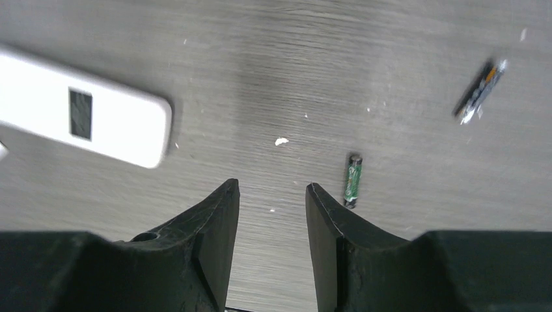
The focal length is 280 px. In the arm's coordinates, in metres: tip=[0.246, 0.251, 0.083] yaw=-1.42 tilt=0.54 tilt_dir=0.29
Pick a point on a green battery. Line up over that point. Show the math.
Green battery: at (355, 159)
Going straight down, the gripper lands at: (281, 146)
Gap right in the picture ≈ 0.057 m
Gap up in the picture ≈ -0.009 m
Picture right, in the arm's axes = (cos(yaw), sin(yaw)) = (cos(-1.42), sin(-1.42)) = (0.150, -0.989)
Picture up, in the arm's axes = (-sin(yaw), cos(yaw)) = (0.989, 0.150)
Move = gap right × picture right + gap up × picture up = 0.057 × (0.150, -0.989) + (-0.009) × (0.989, 0.150) = (0.000, -0.058) m
New position = tip + move = (0.246, 0.251) + (0.000, -0.058) = (0.246, 0.193) m
Length of the move = √(0.000² + (-0.058)²) = 0.058 m
Lined up before moving (within 0.02 m)? 0.058 ≥ 0.02, so no
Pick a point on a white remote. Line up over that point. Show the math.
White remote: at (62, 104)
Going straight down, the gripper lands at: (281, 146)
Gap right in the picture ≈ -0.157 m
Gap up in the picture ≈ 0.033 m
Picture right, in the arm's axes = (cos(yaw), sin(yaw)) = (cos(-1.42), sin(-1.42)) = (0.150, -0.989)
Picture up, in the arm's axes = (-sin(yaw), cos(yaw)) = (0.989, 0.150)
Move = gap right × picture right + gap up × picture up = -0.157 × (0.150, -0.989) + 0.033 × (0.989, 0.150) = (0.009, 0.160) m
New position = tip + move = (0.246, 0.251) + (0.009, 0.160) = (0.255, 0.411) m
Length of the move = √(0.009² + 0.160²) = 0.160 m
Lined up before moving (within 0.02 m)? 0.160 ≥ 0.02, so no
